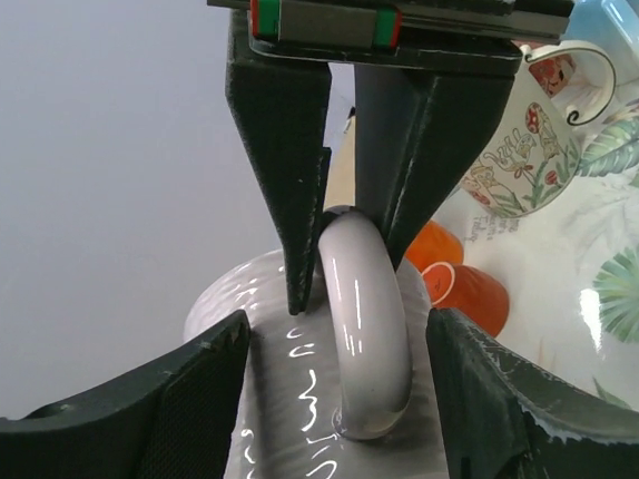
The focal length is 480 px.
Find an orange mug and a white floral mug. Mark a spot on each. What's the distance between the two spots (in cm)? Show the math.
Orange mug: pixel (465, 291), depth ≈ 35.2 cm
White floral mug: pixel (521, 172), depth ≈ 37.7 cm
Difference across the image ≈ 10.3 cm
Depth difference = 37.7 − 35.2 = 2.5 cm
Distance = √(difference across the image² + depth difference²) = √(10.3² + 2.5²) = 10.6 cm
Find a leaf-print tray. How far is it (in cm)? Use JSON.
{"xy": [587, 258], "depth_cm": 34.7}
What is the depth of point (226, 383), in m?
0.11
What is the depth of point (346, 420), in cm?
12.1
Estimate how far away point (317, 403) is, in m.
0.13
